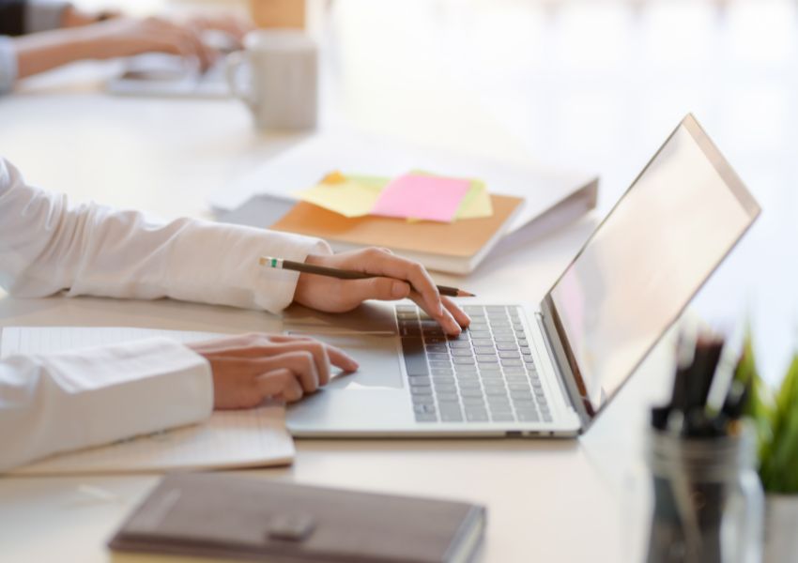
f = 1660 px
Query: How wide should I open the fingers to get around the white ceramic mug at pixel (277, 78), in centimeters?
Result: 9.9 centimeters
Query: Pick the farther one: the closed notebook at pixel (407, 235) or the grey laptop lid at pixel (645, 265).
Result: It would be the closed notebook.
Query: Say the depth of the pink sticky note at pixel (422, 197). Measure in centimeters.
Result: I'd estimate 146.1 centimeters.
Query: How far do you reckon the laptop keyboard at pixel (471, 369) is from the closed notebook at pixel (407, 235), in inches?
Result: Best guess: 9.9 inches.
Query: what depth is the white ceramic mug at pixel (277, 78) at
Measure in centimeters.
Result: 181.5 centimeters from the camera.
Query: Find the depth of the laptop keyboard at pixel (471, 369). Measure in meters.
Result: It's 1.164 meters away.
